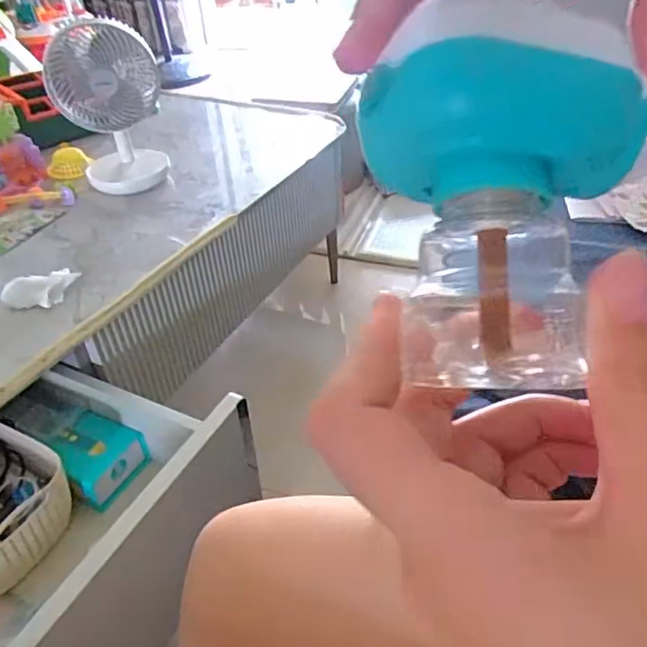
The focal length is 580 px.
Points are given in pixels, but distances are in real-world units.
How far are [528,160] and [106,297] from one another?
2.275 ft

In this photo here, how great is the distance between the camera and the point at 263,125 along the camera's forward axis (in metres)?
1.262

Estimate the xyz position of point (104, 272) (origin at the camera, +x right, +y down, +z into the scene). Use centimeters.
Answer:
(-29.4, -6.9, 78.0)

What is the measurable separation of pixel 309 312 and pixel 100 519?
0.783 metres

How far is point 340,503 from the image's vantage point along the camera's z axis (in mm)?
388

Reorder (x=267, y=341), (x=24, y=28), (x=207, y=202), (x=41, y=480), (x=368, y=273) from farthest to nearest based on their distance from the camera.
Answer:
(x=24, y=28) > (x=368, y=273) > (x=267, y=341) > (x=207, y=202) > (x=41, y=480)

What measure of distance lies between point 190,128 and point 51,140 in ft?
0.893

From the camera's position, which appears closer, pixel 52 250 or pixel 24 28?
pixel 52 250

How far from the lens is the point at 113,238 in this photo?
0.835 m

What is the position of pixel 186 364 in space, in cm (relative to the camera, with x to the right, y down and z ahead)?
(-21.8, 6.6, 92.2)

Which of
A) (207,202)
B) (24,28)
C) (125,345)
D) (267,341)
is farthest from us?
(24,28)

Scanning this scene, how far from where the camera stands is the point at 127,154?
0.995 m

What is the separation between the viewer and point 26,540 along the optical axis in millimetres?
584

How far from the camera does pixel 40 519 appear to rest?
0.596m

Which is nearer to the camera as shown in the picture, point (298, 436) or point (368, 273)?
point (298, 436)

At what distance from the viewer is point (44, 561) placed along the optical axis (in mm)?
628

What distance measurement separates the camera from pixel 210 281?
2.985ft

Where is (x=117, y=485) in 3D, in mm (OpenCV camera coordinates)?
(-241, 189, 680)

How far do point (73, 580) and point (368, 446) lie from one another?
0.444 m

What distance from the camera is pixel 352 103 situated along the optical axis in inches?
61.27

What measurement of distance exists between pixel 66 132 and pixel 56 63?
13.09 inches

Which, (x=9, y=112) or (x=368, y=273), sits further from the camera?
(x=368, y=273)

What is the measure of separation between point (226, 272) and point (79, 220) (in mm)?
233
